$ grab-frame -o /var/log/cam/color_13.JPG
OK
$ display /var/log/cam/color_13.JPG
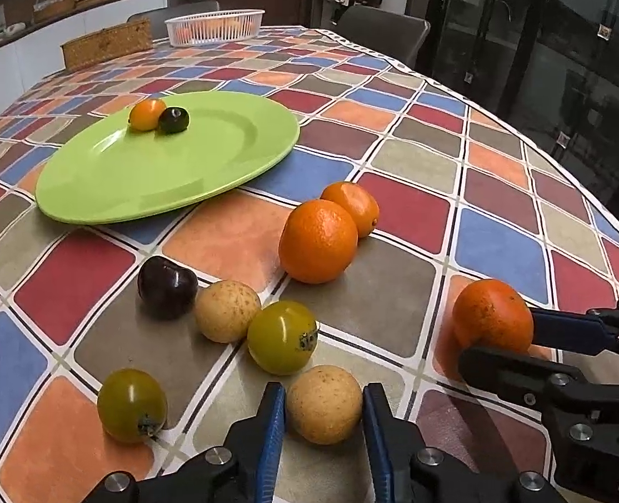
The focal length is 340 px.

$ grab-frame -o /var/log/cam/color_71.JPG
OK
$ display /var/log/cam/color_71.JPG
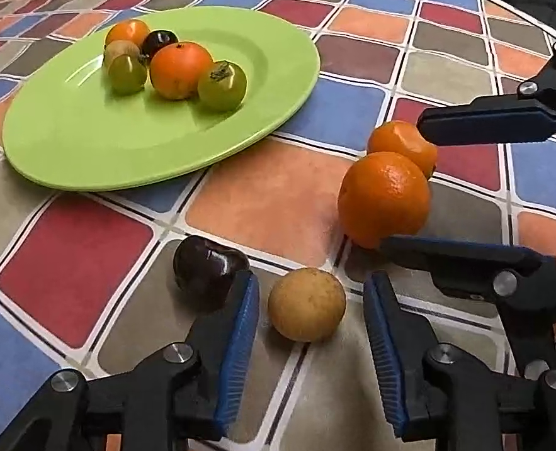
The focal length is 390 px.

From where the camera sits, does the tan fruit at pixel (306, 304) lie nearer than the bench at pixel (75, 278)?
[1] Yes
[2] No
[1]

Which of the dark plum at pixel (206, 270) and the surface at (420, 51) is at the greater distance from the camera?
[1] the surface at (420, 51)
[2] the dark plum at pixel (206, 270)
[1]

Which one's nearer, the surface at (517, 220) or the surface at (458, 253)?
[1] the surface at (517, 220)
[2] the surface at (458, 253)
[2]

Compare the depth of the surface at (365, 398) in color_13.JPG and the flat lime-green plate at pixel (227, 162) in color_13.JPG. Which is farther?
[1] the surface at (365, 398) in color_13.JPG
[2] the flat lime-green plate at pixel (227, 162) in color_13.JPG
[2]

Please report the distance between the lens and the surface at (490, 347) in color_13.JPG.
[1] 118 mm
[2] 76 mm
[1]

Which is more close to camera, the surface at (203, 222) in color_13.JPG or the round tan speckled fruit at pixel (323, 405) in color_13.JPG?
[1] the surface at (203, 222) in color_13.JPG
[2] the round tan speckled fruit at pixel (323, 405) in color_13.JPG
[2]

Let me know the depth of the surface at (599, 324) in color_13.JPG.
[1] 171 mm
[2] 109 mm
[2]

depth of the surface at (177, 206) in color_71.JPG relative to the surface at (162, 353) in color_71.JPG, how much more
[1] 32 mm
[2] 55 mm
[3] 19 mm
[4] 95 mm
[4]

